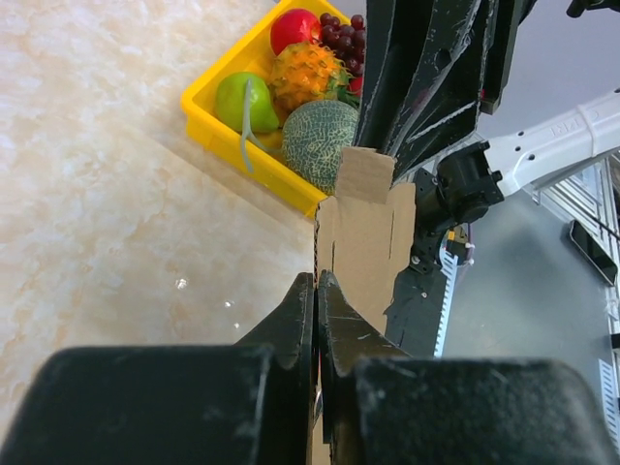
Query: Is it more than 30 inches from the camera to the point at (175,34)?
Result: no
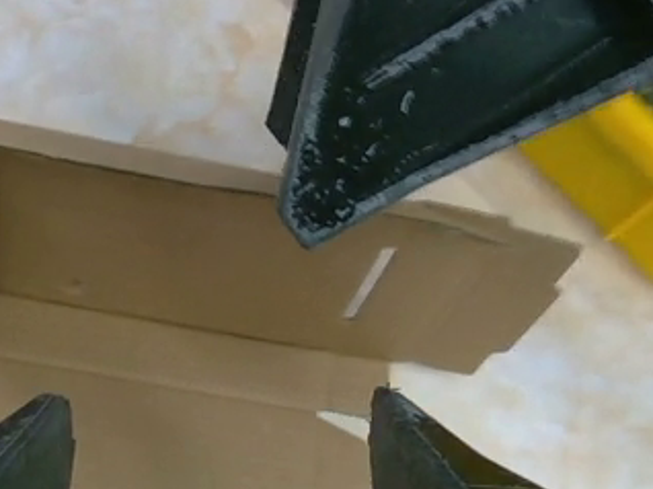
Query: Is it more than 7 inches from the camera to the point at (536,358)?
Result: yes
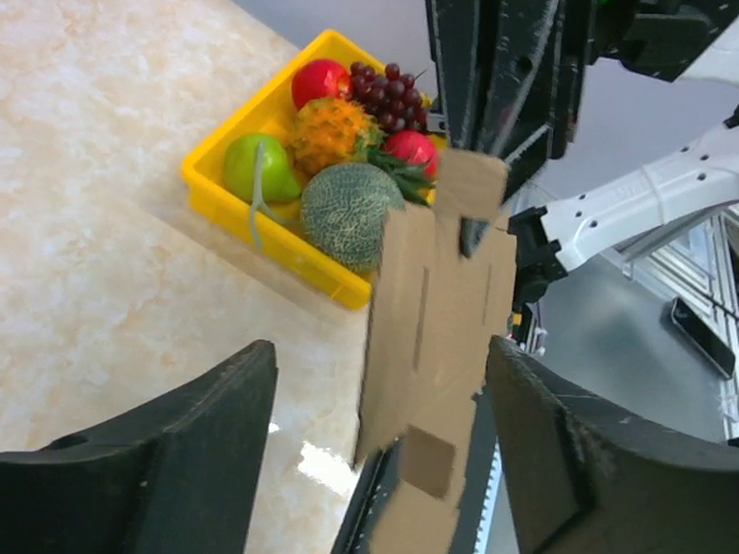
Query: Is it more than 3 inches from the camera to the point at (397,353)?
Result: yes
